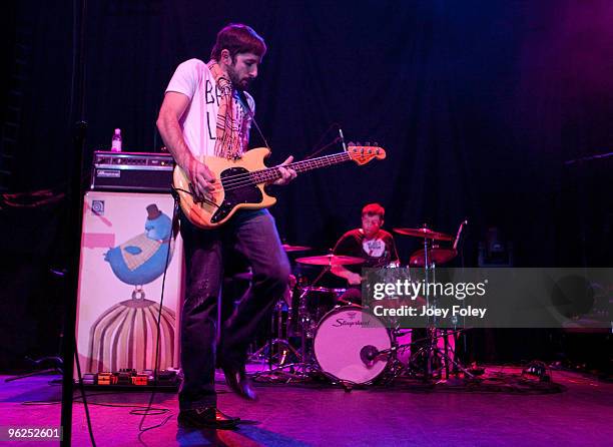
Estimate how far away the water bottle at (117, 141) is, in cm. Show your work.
Opposite edges: (117, 128), (116, 152)
True size ≈ 21.1 cm
Size in the image = √((117 − 116)² + (152 − 128)²) = 24 px
Focal length ≈ 600 px
Depth = focal length × true size / size in the image = 600 × 21.1 / 24 = 527.5 cm
